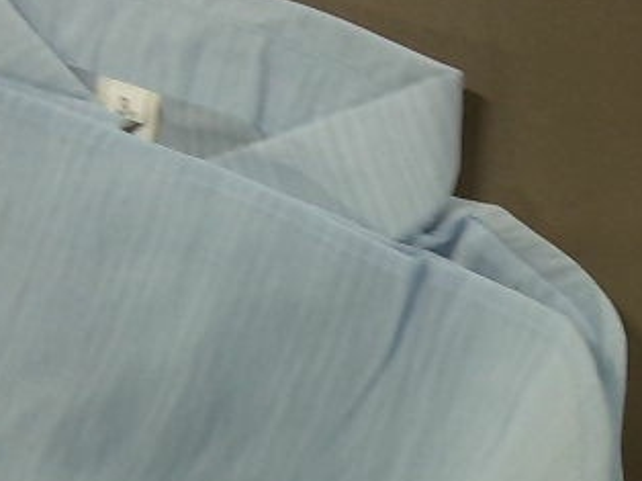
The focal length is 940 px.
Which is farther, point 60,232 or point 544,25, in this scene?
point 60,232

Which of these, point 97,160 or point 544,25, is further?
point 97,160

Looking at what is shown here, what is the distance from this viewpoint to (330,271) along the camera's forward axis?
0.301 m

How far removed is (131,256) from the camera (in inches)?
12.94

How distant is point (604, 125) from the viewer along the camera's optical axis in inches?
11.02

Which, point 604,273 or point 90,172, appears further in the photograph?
point 90,172

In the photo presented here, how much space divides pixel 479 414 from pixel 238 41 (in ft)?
0.475

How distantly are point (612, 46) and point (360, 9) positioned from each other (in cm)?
8.1

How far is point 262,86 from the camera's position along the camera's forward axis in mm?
317

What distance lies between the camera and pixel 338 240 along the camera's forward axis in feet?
0.987

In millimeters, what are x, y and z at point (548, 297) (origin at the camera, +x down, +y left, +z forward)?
(17, -69, 280)

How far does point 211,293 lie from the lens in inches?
12.49

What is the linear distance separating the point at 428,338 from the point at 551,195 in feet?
0.191

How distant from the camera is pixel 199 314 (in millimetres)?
318

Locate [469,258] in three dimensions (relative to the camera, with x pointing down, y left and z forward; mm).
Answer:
(6, -46, 290)

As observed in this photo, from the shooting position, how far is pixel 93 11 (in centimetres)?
33.8

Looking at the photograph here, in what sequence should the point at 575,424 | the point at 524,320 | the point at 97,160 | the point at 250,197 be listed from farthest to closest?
the point at 97,160 > the point at 250,197 > the point at 524,320 > the point at 575,424

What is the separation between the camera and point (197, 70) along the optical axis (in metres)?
0.324

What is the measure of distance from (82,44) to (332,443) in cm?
16.1

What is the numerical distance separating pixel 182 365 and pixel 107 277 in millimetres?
41

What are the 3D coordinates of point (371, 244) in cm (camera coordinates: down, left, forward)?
(0.1, -1.6, 29.7)

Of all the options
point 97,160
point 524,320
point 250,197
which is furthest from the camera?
point 97,160

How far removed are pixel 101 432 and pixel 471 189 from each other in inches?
5.89
